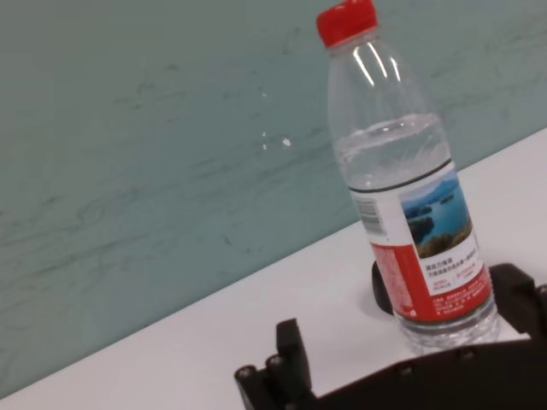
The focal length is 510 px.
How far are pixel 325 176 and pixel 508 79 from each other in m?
0.281

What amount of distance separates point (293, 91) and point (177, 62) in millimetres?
129

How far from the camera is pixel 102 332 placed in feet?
1.770

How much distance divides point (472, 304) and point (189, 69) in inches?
14.37

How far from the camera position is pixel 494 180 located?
0.589m

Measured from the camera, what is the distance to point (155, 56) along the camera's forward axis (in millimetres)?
515

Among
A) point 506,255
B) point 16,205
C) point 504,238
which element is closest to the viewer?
point 506,255

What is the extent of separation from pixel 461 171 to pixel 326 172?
187 mm

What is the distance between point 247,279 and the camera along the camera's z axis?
0.573m

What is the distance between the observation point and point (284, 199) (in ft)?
1.921

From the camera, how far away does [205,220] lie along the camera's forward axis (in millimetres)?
558

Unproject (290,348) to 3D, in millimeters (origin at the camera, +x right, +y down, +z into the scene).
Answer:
(4, 46, 177)

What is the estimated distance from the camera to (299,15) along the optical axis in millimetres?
558

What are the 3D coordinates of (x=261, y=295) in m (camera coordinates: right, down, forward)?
(-0.018, 0.083, 0.521)

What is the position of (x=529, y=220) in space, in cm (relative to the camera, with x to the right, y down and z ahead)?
(22.6, 0.6, 46.8)

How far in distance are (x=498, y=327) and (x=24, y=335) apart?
437mm

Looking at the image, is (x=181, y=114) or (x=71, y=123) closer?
(x=71, y=123)

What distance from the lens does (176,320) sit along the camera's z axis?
21.23 inches

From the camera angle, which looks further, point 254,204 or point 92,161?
point 254,204

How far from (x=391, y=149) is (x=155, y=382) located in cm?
29.0

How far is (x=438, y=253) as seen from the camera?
0.291m

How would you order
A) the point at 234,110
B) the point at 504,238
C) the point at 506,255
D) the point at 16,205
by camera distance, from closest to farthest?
the point at 506,255 → the point at 504,238 → the point at 16,205 → the point at 234,110

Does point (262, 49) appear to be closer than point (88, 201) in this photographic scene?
No
